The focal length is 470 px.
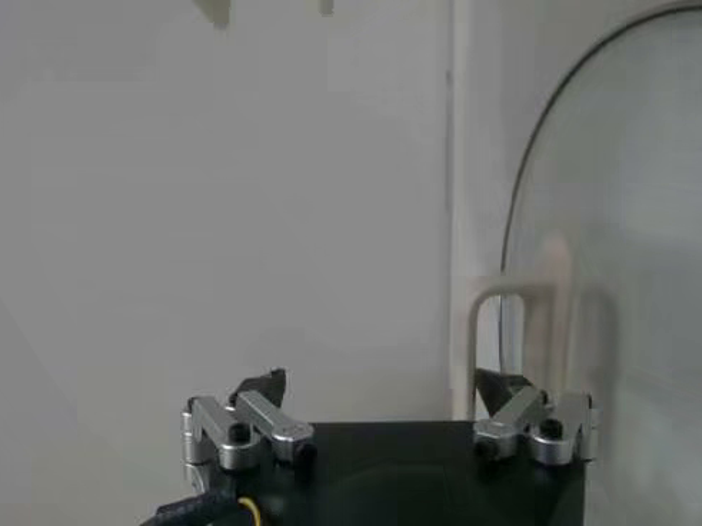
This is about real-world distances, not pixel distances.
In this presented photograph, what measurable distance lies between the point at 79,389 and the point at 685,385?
652 millimetres

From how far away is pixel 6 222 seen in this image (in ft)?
1.829

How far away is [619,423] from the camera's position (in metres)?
0.201

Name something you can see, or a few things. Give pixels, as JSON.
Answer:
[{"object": "handle", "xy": [535, 309]}]

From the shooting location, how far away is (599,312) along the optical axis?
21.5 cm

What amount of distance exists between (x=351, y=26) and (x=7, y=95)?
0.389 m

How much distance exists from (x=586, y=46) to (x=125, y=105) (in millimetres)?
482

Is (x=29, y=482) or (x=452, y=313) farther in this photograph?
(x=29, y=482)

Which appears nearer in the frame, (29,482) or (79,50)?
(79,50)

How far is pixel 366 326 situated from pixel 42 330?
0.405 meters

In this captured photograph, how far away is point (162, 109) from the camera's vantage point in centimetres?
53.3

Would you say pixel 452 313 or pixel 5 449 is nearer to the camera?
pixel 452 313

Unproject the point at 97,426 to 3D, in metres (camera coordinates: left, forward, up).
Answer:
(0.331, 0.612, -0.214)

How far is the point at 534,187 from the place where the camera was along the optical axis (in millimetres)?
285

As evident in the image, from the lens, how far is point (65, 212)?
1.822ft

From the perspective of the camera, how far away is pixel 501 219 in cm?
36.0

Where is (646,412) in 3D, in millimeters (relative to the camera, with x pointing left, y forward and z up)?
(-118, 183, -59)

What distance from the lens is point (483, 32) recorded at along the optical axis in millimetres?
396
